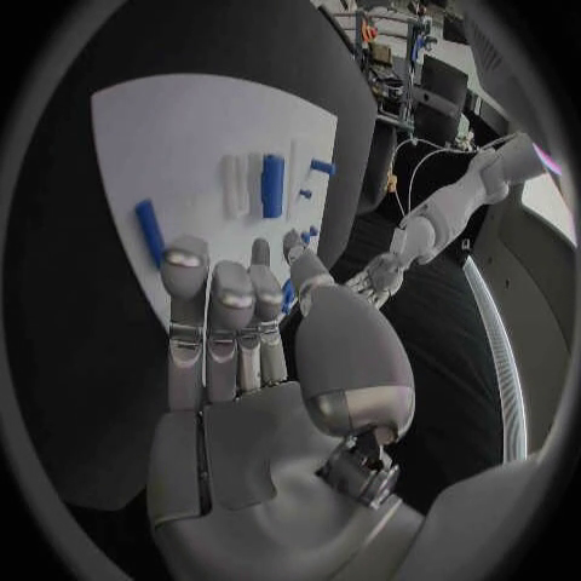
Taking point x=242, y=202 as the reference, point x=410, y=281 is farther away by 121 cm.
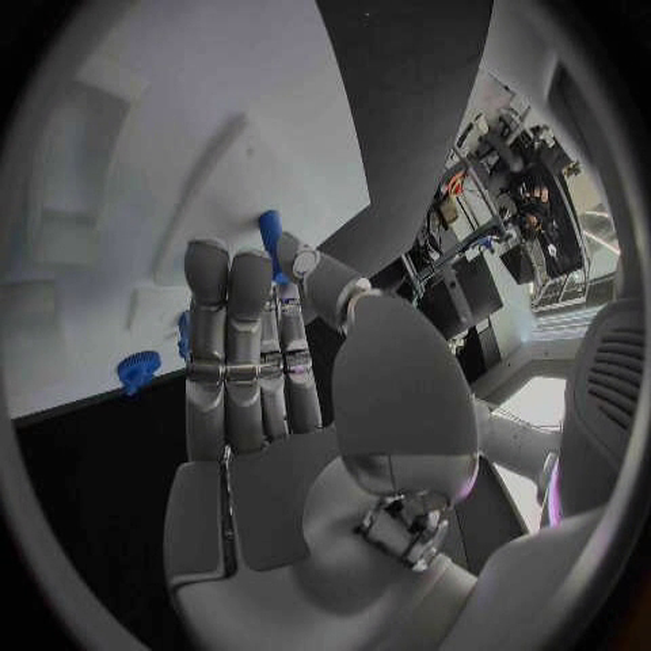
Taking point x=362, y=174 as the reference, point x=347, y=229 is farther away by 9 cm.
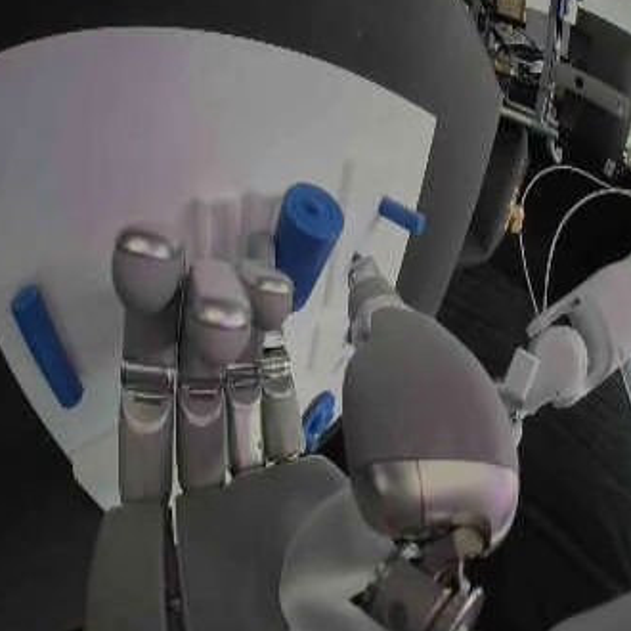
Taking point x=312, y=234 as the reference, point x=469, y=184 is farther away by 33 cm.
